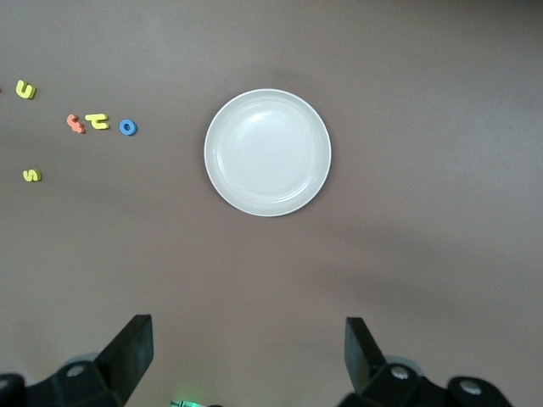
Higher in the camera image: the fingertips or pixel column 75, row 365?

the fingertips

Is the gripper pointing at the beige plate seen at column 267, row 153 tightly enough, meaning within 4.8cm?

no

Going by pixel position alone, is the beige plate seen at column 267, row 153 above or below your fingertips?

above

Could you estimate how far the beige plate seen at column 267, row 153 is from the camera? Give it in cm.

53.1cm

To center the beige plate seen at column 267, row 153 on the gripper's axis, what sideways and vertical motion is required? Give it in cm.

0.5cm right, 10.0cm up

